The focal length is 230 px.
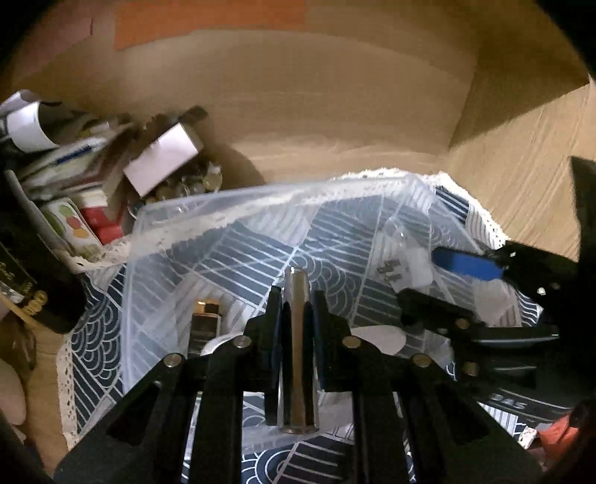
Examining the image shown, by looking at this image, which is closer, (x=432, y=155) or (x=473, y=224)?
(x=473, y=224)

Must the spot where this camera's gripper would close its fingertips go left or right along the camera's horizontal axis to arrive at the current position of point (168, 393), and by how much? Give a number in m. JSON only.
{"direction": "left", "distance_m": 0.039}

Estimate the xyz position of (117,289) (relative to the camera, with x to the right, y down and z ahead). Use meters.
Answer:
(-0.164, 0.044, 0.157)

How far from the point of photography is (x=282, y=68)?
20.0 centimetres

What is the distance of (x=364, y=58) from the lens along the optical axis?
0.678 ft

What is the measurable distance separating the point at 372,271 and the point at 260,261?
109 mm

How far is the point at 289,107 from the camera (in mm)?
241

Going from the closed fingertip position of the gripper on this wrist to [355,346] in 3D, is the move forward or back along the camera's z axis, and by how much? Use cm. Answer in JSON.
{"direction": "back", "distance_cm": 5.8}

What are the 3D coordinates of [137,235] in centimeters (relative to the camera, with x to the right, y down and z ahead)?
(-10.6, -0.3, 12.4)

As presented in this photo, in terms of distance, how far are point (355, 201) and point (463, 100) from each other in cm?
30.1

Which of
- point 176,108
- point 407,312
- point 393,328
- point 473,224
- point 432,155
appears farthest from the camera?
point 432,155

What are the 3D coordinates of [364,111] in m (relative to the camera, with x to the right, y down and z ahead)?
(0.090, -0.177, 0.268)

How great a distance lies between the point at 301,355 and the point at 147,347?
13.2cm

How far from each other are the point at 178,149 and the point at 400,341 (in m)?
0.247

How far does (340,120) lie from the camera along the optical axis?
271 millimetres

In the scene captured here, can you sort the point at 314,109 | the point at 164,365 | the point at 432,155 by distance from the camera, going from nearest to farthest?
the point at 164,365, the point at 314,109, the point at 432,155

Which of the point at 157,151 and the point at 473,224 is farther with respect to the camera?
the point at 473,224

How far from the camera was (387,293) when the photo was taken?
200mm

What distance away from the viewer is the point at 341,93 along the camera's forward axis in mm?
241

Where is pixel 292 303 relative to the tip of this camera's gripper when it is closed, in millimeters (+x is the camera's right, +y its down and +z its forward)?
(-2, -4, -21)

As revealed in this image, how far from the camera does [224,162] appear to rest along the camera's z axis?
26.9 centimetres

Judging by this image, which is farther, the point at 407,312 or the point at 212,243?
the point at 212,243

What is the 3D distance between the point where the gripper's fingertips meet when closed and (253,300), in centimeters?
6.6

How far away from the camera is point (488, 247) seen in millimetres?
260

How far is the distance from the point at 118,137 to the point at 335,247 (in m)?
0.238

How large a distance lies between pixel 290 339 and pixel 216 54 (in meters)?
0.258

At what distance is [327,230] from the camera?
24.6 cm
